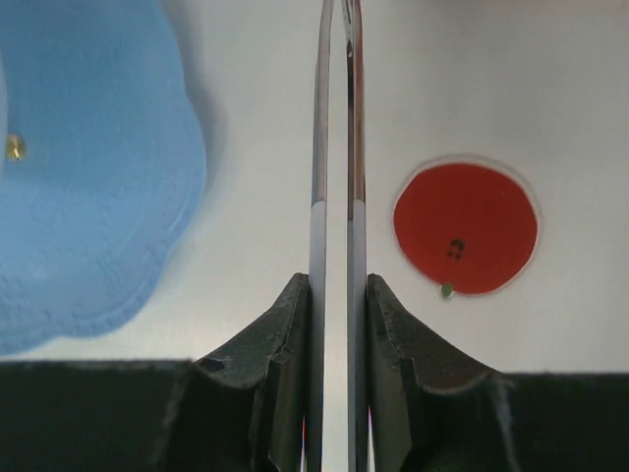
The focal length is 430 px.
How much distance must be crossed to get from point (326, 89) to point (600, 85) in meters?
0.155

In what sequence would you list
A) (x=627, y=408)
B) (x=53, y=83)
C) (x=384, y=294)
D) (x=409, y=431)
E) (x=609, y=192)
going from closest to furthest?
(x=627, y=408) → (x=409, y=431) → (x=384, y=294) → (x=609, y=192) → (x=53, y=83)

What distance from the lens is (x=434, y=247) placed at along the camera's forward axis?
0.252 m

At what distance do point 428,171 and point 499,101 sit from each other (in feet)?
0.184

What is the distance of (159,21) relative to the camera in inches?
9.79

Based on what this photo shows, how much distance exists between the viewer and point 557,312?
0.810 ft

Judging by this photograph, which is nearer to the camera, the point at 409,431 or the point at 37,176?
the point at 409,431

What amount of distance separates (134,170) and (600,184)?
281mm

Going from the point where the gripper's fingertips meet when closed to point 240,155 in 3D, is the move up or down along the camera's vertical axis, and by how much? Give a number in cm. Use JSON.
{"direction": "up", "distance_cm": 6.6}

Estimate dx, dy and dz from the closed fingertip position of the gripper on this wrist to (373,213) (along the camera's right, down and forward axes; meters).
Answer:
(0.027, -0.030, 0.106)

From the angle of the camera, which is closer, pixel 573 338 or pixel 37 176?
pixel 573 338

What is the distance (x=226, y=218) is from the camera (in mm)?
270

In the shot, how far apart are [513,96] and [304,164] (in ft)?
0.419

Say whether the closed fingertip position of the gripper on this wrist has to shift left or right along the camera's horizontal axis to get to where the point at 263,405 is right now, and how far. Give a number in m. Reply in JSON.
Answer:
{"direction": "left", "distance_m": 0.016}

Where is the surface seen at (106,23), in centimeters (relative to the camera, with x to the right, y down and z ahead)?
(-12.2, -12.5, 25.7)

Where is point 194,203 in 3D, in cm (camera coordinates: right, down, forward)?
(-7.2, -2.0, 26.2)

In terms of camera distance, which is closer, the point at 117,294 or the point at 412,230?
the point at 412,230

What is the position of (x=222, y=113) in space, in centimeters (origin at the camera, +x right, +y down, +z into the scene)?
(-5.5, -7.4, 26.1)

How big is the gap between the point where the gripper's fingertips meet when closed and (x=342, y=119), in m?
0.133

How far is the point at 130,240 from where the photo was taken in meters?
0.278

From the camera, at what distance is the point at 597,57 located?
0.736 ft

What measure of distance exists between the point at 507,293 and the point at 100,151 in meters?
0.267

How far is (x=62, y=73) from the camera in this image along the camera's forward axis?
0.882ft

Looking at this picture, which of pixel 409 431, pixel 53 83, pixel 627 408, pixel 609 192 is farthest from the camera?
pixel 53 83

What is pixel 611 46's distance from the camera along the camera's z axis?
22.2cm

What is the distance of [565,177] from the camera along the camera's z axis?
236 mm

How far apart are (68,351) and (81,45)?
0.199m
